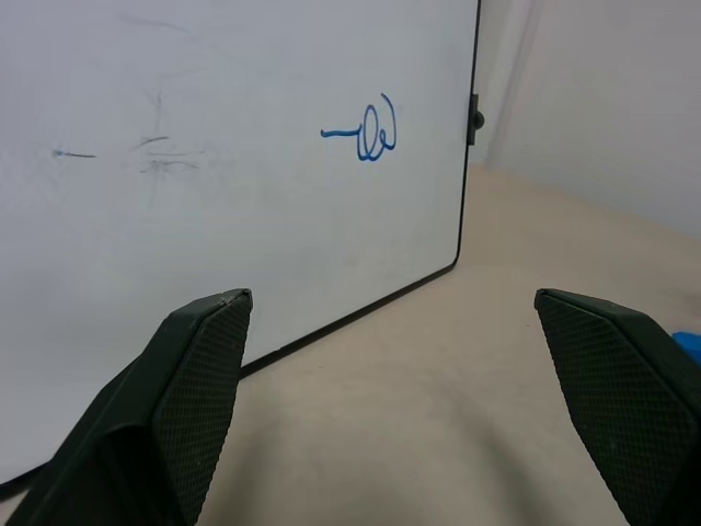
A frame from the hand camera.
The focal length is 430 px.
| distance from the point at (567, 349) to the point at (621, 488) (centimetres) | 3 |
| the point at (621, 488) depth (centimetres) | 7 |
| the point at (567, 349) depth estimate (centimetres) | 9 |
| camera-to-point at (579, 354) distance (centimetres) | 9 |
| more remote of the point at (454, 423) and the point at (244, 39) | point at (454, 423) |
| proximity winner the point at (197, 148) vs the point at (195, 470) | point at (195, 470) |
